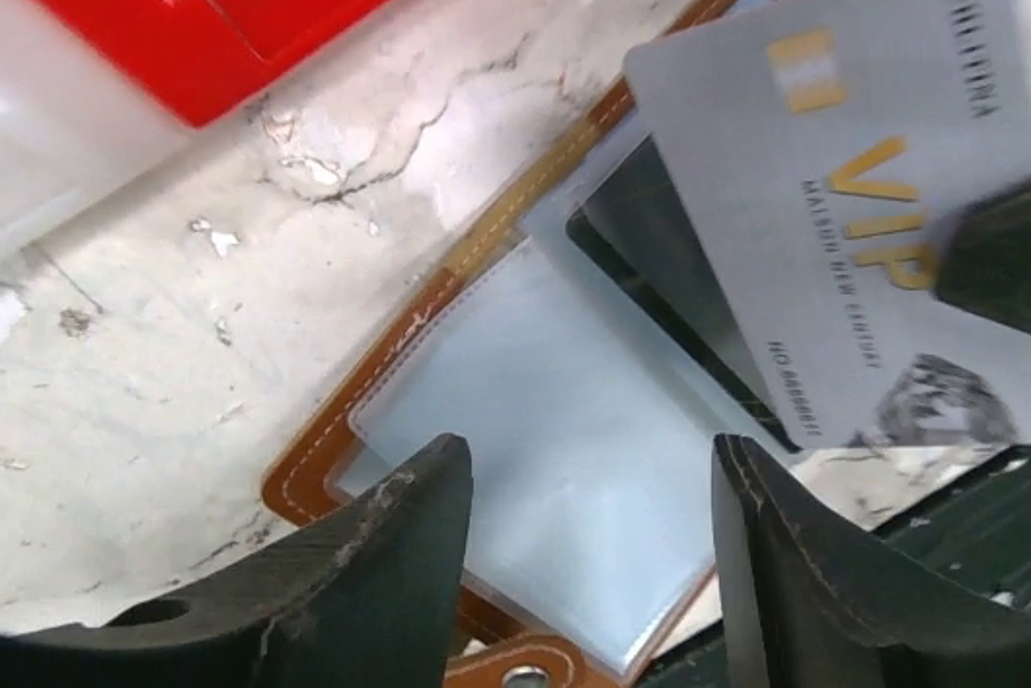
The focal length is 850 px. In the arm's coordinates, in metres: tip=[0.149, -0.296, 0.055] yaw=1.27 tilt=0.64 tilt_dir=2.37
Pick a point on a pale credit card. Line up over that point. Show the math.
Pale credit card: at (837, 108)
Going straight down, the gripper lands at: (544, 383)
Gap right in the image: about 0.029 m
Gap up in the image: about 0.059 m
Image right, in the arm's axes = (cos(yaw), sin(yaw)) = (cos(1.27), sin(1.27)) = (0.296, 0.955)
Image up, in the arm's axes = (-sin(yaw), cos(yaw)) = (-0.955, 0.296)
Move = gap right * image right + gap up * image up = 0.029 * (0.296, 0.955) + 0.059 * (-0.955, 0.296) = (-0.048, 0.045) m
Target = tip + move = (0.149, -0.296) + (-0.048, 0.045) = (0.101, -0.251) m
Length of the move = sqrt((-0.048)^2 + 0.045^2) = 0.066 m
Lined up before moving (within 0.02 m)? 0.066 >= 0.02, so no
